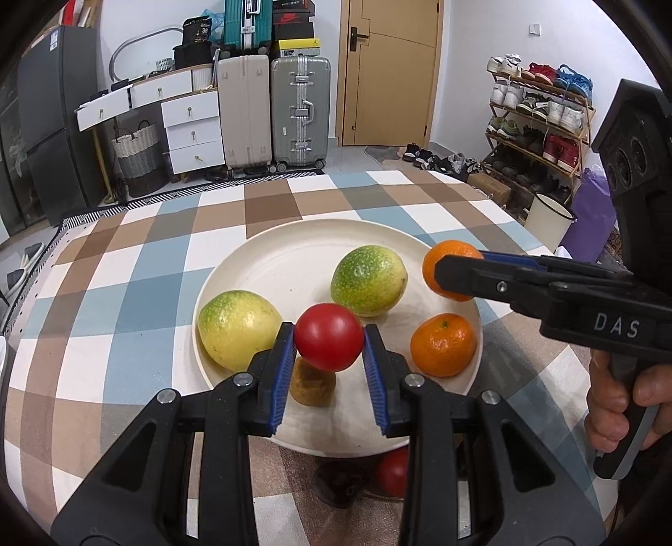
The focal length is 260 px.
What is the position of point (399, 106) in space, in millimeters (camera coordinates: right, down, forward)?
(615, -1357, 1893)

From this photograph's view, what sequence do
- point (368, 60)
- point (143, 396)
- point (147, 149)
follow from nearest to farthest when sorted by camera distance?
point (143, 396), point (147, 149), point (368, 60)

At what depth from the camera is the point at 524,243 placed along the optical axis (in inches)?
11.00

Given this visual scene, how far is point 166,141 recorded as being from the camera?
1.31 meters

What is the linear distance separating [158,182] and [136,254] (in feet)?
5.01

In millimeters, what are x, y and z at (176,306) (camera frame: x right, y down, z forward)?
(-127, 37, 185)

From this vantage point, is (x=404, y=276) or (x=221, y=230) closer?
(x=404, y=276)

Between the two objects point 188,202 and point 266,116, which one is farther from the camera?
point 266,116

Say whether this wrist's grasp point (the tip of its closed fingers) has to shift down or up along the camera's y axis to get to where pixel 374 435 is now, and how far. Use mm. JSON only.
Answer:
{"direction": "down", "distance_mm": 58}

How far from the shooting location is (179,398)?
0.06 metres

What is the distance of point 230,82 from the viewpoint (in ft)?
3.57

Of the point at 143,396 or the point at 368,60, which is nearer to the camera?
the point at 143,396

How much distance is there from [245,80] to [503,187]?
1.57m

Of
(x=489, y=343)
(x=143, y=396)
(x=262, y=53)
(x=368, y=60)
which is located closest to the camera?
(x=143, y=396)

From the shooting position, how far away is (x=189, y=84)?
3.354 feet

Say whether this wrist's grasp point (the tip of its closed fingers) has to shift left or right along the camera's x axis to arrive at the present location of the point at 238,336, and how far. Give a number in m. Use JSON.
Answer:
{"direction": "left", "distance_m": 0.046}

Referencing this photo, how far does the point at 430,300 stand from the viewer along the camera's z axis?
0.20 m

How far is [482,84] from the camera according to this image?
1.35m

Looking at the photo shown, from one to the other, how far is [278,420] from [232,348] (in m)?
0.06

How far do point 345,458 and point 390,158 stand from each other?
2.03 meters

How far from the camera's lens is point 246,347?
122 millimetres

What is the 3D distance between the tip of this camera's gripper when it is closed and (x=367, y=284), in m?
0.04

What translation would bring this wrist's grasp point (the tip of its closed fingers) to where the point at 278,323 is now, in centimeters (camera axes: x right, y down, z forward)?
(-2.7, -0.1, 0.6)

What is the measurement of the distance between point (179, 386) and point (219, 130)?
1513 mm

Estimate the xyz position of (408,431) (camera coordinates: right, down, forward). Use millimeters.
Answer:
(25, 53, 65)

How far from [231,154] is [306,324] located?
5.107ft

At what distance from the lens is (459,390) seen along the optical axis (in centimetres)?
12.0
